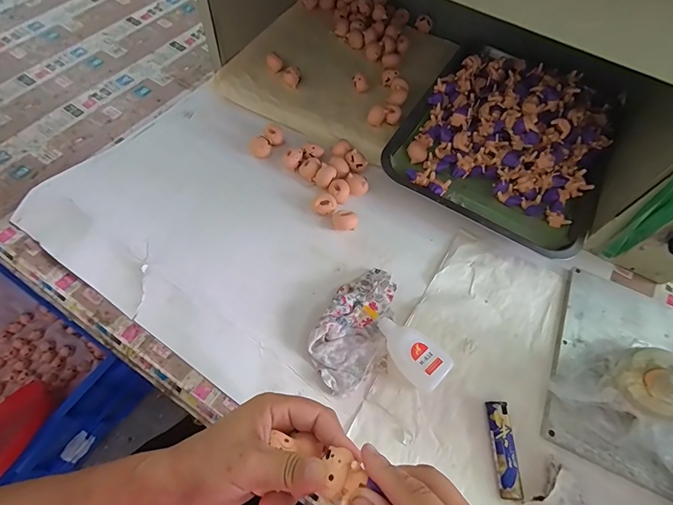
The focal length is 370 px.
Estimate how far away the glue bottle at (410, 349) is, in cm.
38.0
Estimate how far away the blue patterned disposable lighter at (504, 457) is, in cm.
34.9
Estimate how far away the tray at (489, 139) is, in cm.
50.9
